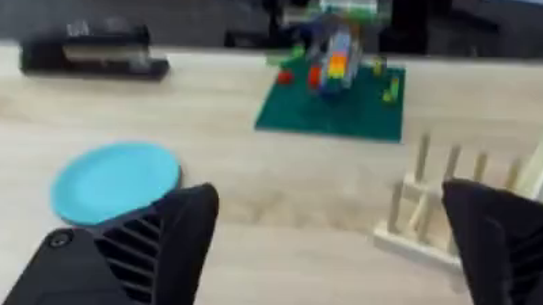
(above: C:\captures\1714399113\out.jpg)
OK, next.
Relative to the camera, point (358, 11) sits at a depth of 0.54 m.
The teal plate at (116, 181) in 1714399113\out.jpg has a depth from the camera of 0.49 m.
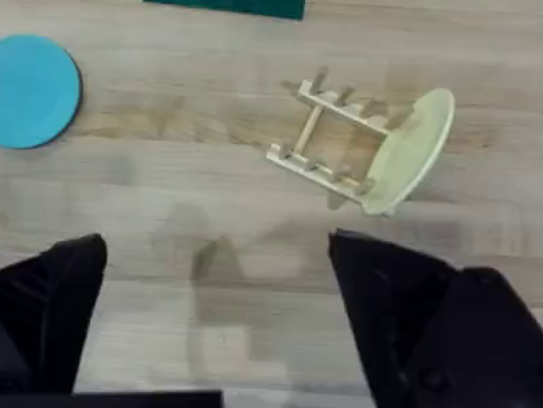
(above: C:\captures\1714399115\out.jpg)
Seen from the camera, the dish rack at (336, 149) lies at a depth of 0.48 m.
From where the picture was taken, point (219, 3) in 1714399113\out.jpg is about 3.23 m away.
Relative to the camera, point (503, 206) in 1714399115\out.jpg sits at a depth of 0.48 m.
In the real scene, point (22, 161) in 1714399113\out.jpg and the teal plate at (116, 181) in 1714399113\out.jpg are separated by 0.11 m, point to point.
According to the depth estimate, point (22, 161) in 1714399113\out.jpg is 0.53 m from the camera.
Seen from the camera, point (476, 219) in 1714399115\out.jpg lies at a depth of 0.48 m.
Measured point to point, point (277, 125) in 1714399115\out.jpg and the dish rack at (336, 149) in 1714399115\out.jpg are 0.06 m apart.
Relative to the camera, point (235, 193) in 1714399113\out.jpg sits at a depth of 0.47 m.
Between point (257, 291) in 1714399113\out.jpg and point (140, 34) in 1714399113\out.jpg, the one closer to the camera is point (257, 291) in 1714399113\out.jpg.
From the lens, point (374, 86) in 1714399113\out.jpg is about 0.60 m away.
